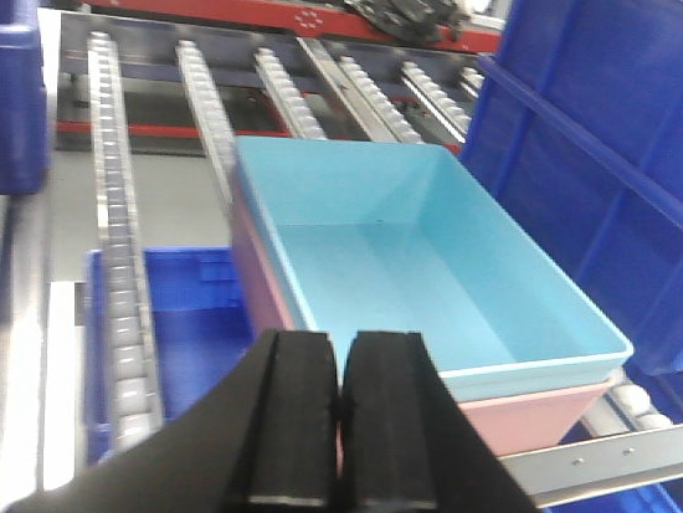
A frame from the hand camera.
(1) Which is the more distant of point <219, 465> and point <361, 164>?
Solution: point <361, 164>
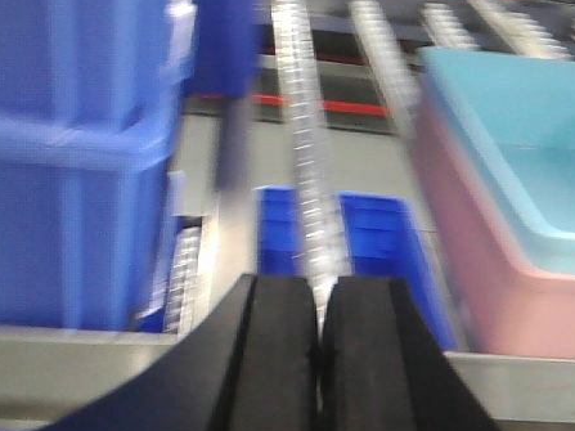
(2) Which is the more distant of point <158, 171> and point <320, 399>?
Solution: point <158, 171>
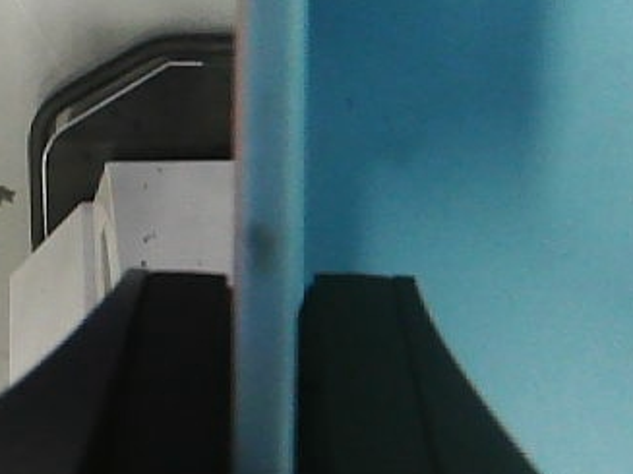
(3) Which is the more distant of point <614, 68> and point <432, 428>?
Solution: point <614, 68>
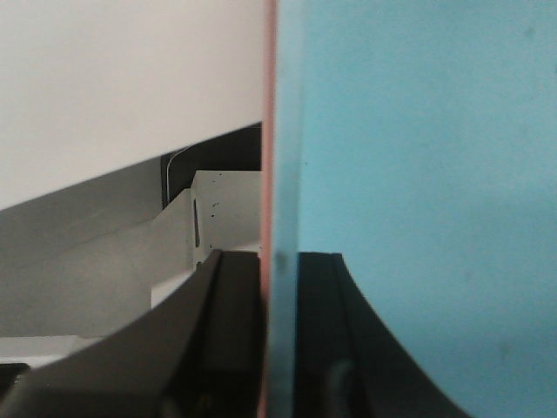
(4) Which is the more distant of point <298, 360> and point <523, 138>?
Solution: point <523, 138>
